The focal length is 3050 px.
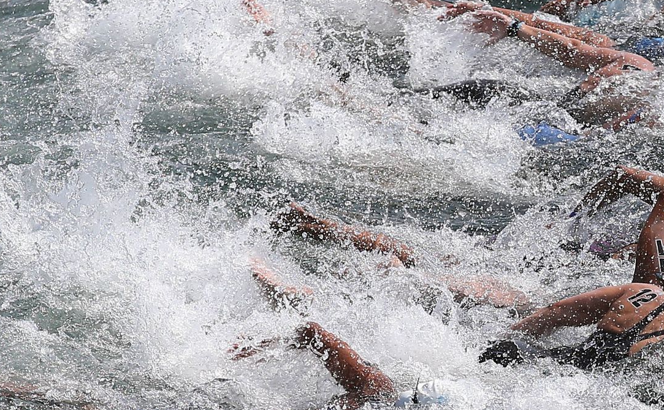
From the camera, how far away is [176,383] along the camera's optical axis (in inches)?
662

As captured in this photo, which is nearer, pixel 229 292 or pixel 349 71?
pixel 229 292

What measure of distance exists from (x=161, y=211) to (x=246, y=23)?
8665 mm

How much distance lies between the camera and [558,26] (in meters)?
28.5

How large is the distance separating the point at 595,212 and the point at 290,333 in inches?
186

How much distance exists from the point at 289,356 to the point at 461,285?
6.71 ft

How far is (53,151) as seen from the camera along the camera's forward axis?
23.9m

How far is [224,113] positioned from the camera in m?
26.4

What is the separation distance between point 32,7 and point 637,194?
549 inches

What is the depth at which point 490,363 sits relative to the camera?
17.1 meters

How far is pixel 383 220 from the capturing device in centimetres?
2181

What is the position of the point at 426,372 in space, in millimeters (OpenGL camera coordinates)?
(533, -948, -17242)

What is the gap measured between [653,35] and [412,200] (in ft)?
26.3

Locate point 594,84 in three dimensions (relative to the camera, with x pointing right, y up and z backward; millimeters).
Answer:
(2229, 1023, -25867)

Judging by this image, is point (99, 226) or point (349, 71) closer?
point (99, 226)

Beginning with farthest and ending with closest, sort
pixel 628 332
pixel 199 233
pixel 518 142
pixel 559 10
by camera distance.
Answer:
pixel 559 10 → pixel 518 142 → pixel 199 233 → pixel 628 332

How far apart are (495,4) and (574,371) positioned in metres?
17.8

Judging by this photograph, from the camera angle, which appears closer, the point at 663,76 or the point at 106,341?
the point at 106,341

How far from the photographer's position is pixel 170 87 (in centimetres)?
2756

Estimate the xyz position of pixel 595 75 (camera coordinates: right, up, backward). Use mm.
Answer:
(2246, 1113, -26010)

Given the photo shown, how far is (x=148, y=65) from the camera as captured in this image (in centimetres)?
2882

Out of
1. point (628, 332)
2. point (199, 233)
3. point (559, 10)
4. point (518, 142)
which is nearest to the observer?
point (628, 332)

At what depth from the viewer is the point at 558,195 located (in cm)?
2277
